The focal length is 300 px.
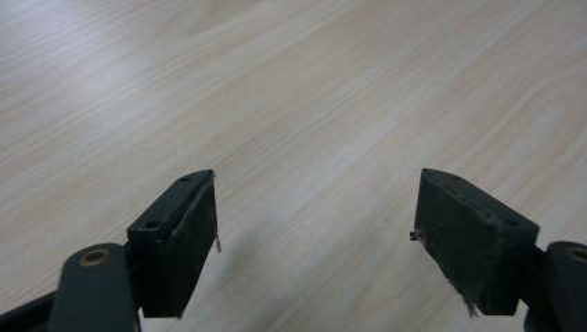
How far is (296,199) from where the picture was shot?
0.13 metres

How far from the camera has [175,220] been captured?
7.1 cm

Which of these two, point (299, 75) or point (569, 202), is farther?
point (299, 75)

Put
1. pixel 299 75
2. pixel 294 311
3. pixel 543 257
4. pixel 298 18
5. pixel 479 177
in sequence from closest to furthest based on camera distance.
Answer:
1. pixel 543 257
2. pixel 294 311
3. pixel 479 177
4. pixel 299 75
5. pixel 298 18

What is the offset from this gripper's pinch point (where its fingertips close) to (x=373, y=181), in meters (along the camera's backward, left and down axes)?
(-0.019, -0.025, -0.001)

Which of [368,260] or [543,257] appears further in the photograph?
[368,260]

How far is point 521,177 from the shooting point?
132 millimetres

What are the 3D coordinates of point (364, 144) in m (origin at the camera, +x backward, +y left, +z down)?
(-0.142, -0.034, -0.010)

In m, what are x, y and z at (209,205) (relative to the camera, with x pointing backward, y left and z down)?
(-0.090, 0.025, 0.012)

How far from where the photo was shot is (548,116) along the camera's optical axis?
148 millimetres

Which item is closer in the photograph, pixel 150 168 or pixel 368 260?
pixel 368 260

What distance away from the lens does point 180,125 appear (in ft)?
0.50

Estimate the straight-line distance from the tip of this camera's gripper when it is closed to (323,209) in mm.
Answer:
17

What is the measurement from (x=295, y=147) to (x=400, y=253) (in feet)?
0.21

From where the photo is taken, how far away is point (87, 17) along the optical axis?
0.20m

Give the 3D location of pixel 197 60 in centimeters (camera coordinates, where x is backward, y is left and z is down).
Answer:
(-17.5, 5.6, -6.2)

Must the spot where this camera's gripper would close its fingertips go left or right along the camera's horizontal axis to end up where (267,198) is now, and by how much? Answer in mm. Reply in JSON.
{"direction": "left", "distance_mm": 21}

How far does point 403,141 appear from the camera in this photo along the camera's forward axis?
143 millimetres

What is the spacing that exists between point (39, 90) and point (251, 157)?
0.13 m

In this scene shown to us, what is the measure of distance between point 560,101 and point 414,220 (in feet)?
0.36

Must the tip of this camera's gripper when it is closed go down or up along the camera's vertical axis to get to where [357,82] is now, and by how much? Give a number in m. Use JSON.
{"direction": "up", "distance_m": 0.053}

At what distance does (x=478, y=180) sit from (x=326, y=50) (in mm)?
107

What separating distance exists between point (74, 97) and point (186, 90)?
0.06m

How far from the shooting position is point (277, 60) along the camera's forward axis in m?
0.17

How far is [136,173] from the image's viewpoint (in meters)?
0.14

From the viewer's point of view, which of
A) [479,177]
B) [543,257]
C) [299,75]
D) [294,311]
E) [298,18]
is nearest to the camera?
[543,257]

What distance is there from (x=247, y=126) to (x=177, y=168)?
38 mm
